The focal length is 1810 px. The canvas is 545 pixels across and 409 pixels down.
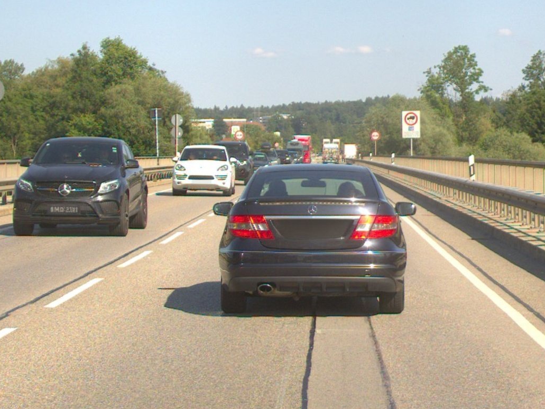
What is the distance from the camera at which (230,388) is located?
11.9m

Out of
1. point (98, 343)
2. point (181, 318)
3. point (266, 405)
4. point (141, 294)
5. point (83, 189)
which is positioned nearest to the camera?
point (266, 405)

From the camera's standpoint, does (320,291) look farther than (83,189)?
No

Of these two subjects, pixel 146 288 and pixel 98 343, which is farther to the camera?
pixel 146 288

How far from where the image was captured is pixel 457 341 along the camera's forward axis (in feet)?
48.3

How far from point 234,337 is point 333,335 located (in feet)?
2.73

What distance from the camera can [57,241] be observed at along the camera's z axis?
95.9ft

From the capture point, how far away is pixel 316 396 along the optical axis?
11416 millimetres

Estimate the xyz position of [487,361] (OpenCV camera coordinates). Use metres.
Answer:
(1.57, 1.14, 13.25)

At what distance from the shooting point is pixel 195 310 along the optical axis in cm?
1721

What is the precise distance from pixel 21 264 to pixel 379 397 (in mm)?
12757

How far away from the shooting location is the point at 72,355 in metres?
13.4

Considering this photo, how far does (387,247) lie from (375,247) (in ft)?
0.35

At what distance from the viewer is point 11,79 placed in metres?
42.2

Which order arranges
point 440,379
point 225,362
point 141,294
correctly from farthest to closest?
point 141,294, point 225,362, point 440,379

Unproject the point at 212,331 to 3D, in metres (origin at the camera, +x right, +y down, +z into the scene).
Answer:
(-0.51, 1.07, 15.47)

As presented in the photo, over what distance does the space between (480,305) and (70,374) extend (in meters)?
6.59

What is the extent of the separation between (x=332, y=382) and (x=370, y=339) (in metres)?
2.68

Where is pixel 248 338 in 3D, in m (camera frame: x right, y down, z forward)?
(-0.20, 1.11, 15.25)

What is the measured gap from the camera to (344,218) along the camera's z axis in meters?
15.4

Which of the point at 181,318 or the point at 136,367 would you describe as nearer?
the point at 136,367

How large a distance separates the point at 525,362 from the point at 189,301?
19.6 ft

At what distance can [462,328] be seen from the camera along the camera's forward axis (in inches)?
610
